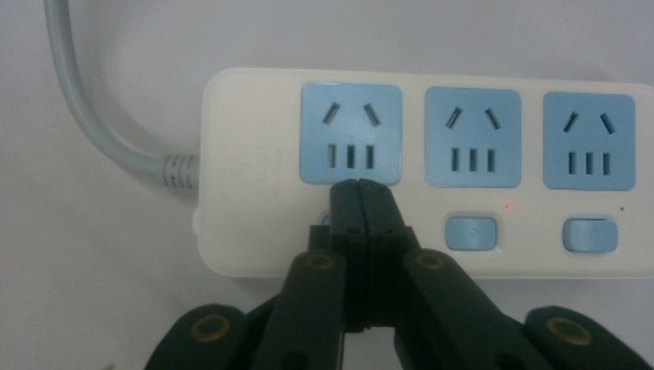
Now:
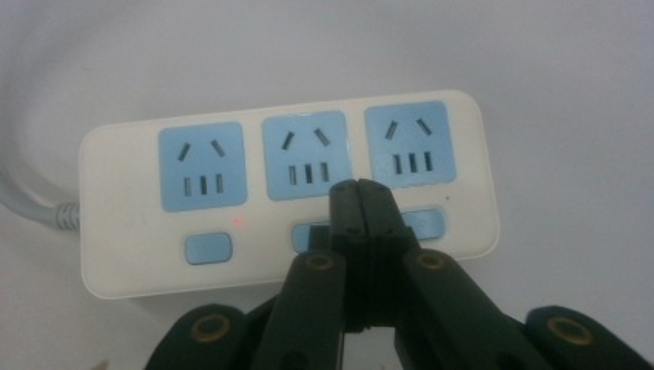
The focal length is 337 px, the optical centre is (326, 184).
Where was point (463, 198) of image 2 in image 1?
[639, 211]
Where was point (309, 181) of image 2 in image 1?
[472, 168]
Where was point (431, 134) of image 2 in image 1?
[613, 133]
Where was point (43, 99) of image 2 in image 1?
[138, 25]
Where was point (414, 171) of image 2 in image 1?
[589, 173]
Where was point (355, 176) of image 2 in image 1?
[525, 170]
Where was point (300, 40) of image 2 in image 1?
[443, 0]
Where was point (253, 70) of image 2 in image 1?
[387, 26]
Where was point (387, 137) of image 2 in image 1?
[565, 130]
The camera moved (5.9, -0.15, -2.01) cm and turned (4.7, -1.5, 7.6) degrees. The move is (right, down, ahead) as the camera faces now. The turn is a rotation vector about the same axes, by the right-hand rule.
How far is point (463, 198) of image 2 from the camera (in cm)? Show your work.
In image 1: (639, 211)
Lens distortion: small
Without the rotation = (639, 211) rotated by (-4.7, 1.5, -7.6) degrees = (660, 196)
Parallax in x = 660 − 463 = 197 px
Pixels from centre = 660 − 326 = 334 px
Depth = (focal length × move right − pixels from centre × move ahead) ÷ parallax = (337 × 5.9 − 334 × (-2.01)) ÷ 197 = (1988.3 − (-671.34)) ÷ 197 = 2659.64 ÷ 197 = 13.5 cm
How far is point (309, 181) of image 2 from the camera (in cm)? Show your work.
In image 1: (472, 168)
Lens distortion: small
Without the rotation = (472, 168) rotated by (-4.7, 1.5, -7.6) degrees = (481, 176)
Parallax in x = 481 − 309 = 172 px
Pixels from centre = 481 − 326 = 155 px
Depth = (focal length × move right − pixels from centre × move ahead) ÷ parallax = (337 × 5.9 − 155 × (-2.01)) ÷ 172 = (1988.3 − (-311.55)) ÷ 172 = 2299.85 ÷ 172 = 13.4 cm
